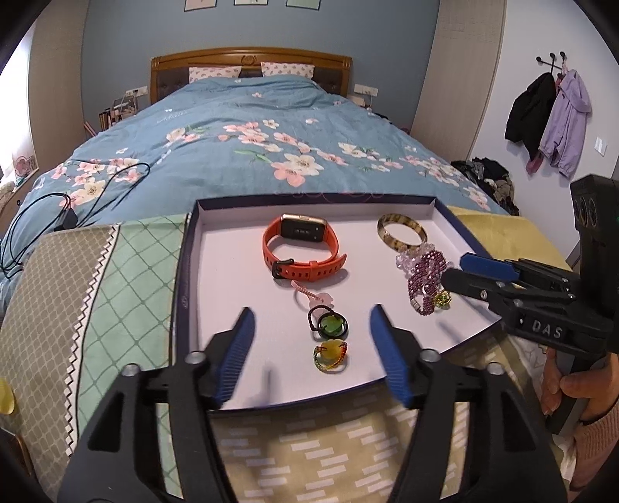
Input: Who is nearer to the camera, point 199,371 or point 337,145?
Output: point 199,371
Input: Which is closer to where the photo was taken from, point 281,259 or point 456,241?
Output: point 281,259
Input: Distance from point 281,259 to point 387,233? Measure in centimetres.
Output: 11.6
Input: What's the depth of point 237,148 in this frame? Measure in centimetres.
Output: 48.4
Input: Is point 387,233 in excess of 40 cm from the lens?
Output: no
